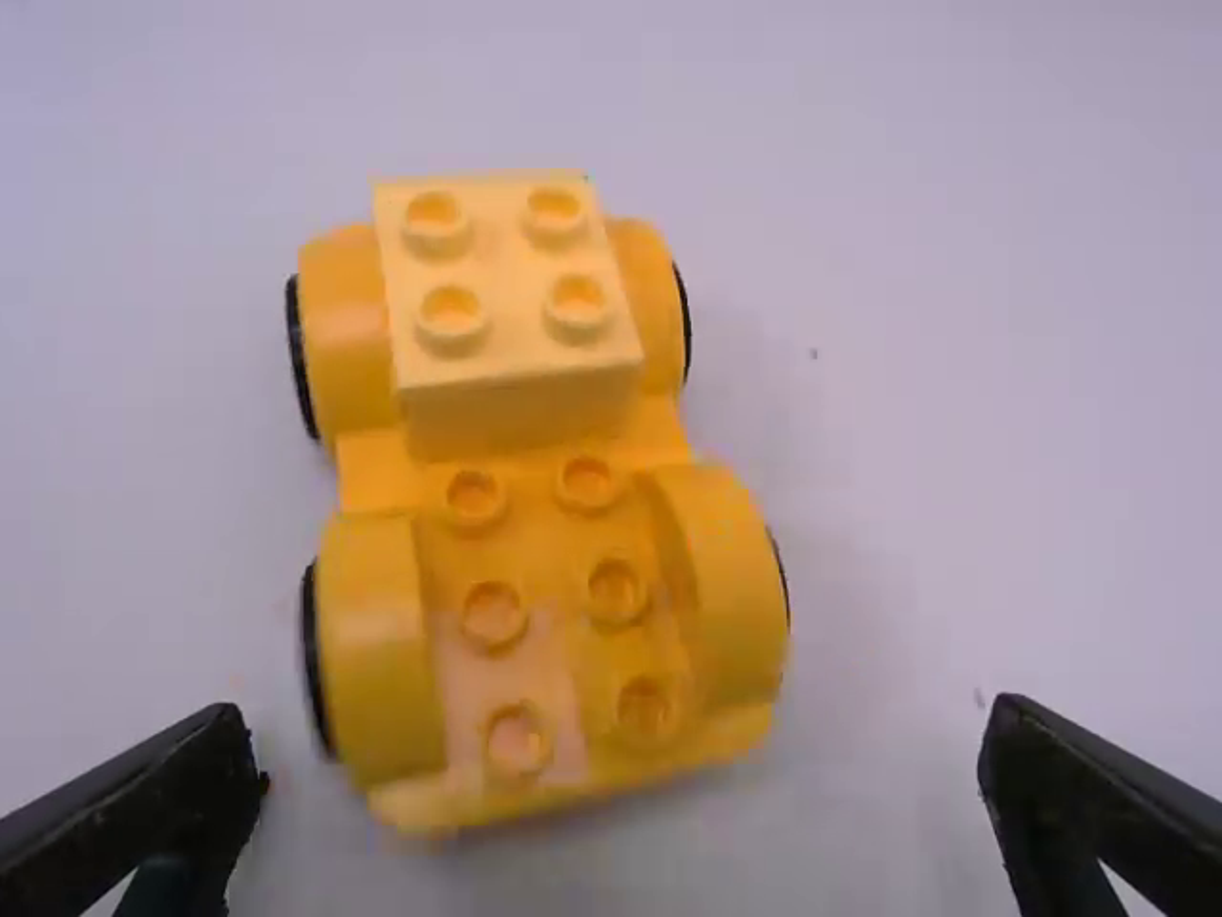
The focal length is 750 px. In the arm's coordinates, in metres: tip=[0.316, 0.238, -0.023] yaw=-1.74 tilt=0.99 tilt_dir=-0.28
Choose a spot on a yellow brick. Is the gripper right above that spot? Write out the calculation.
Yellow brick: at (508, 363)
Spot straight below the gripper: (618, 742)
Offset right in the image ≈ -0.017 m
Offset up in the image ≈ 0.042 m
Image right, in the arm's axes = (cos(yaw), sin(yaw)) = (cos(-1.74), sin(-1.74)) = (-0.168, -0.986)
Image up, in the arm's axes = (-sin(yaw), cos(yaw)) = (0.986, -0.168)
Move = offset right × image right + offset up × image up = -0.017 × (-0.168, -0.986) + 0.042 × (0.986, -0.168) = (0.044, 0.010) m
Target = tip + move = (0.316, 0.238) + (0.044, 0.010) = (0.360, 0.248) m
Length of the move = √(0.044² + 0.010²) = 0.045 m
Lined up (within 0.02 m)? 0.045 ≥ 0.02, so no
